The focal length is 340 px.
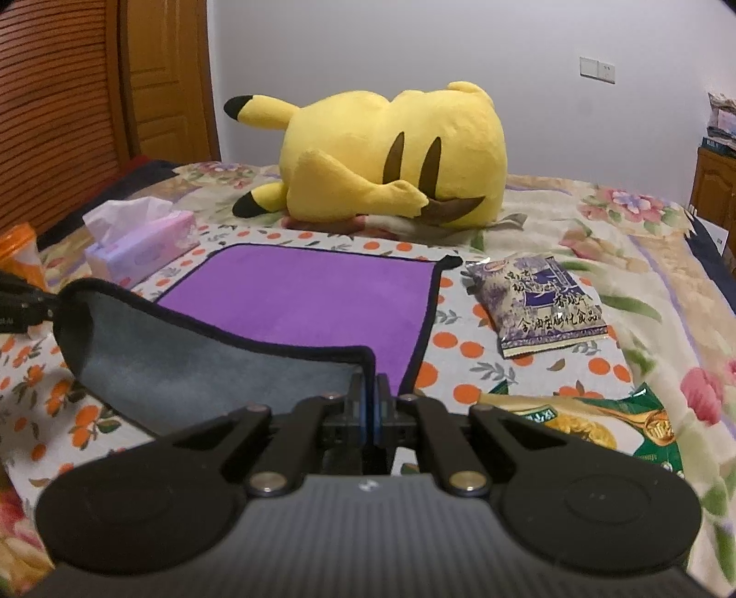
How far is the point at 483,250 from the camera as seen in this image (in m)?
0.47

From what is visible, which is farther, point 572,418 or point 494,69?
point 494,69

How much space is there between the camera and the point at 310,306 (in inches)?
12.44

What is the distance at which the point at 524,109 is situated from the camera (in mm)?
1185

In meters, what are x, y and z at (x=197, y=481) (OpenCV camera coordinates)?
(-0.032, 0.034, 0.051)

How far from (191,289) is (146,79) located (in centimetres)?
156.8

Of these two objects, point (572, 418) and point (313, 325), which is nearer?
point (572, 418)

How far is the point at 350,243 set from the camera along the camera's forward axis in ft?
1.44

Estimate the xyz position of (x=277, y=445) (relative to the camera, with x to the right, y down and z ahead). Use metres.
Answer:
(-0.020, 0.032, 0.068)

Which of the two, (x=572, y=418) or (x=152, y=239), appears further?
(x=152, y=239)

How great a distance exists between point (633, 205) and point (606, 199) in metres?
0.07

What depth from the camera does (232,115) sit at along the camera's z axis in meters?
0.54

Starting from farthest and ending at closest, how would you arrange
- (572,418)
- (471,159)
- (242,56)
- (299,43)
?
(242,56)
(299,43)
(471,159)
(572,418)

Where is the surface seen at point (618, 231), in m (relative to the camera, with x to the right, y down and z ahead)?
(0.484, -0.135, 0.520)

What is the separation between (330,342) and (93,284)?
0.634 ft

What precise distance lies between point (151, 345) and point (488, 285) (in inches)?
11.07

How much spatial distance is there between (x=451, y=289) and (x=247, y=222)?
1.250ft

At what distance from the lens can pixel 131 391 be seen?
184mm

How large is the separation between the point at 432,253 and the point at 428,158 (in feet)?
0.48

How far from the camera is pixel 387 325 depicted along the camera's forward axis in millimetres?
290

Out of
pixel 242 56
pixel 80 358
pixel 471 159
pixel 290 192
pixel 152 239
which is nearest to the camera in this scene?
pixel 80 358

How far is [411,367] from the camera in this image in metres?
0.25

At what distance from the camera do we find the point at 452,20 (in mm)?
1055
